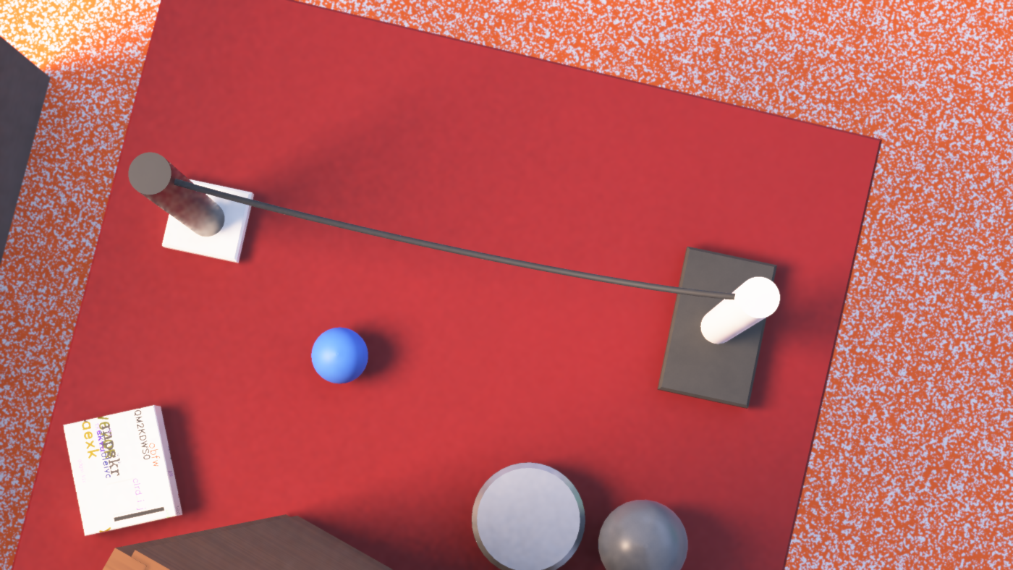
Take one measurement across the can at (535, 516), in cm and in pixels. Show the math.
Actual span ≈ 8.4 cm
Endpoints: (472, 516), (584, 516)
Span in pixels = 584 - 472 = 112 px
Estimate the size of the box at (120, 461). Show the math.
Actual span ≈ 8.4 cm
Endpoints: (111, 414), (133, 524)
Span in pixels = sqrt((133 - 111)^2 + (524 - 414)^2) = 112 px
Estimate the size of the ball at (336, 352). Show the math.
Actual span ≈ 4.2 cm
Endpoints: (320, 335), (359, 375)
Span in pixels = sqrt((359 - 320)^2 + (375 - 335)^2) = 56 px
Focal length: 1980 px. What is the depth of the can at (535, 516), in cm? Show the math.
Distance = focal length * actual span / span in pixels = 1980 * 8.4 / 112 = 148.5 cm
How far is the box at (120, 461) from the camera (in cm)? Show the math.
Distance = focal length * actual span / span in pixels = 1980 * 8.4 / 112 = 148.5 cm
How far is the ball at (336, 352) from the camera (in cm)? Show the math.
Distance = focal length * actual span / span in pixels = 1980 * 4.2 / 56 = 148.5 cm
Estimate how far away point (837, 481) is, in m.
2.336
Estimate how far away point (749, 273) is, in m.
1.512
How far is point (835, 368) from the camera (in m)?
2.349
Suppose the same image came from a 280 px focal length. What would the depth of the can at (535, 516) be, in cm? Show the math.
Distance = focal length * actual span / span in pixels = 280 * 8.4 / 112 = 21.0 cm
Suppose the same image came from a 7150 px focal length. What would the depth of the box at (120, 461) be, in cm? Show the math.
Distance = focal length * actual span / span in pixels = 7150 * 8.4 / 112 = 536.2 cm
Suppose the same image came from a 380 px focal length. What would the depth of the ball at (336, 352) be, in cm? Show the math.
Distance = focal length * actual span / span in pixels = 380 * 4.2 / 56 = 28.5 cm
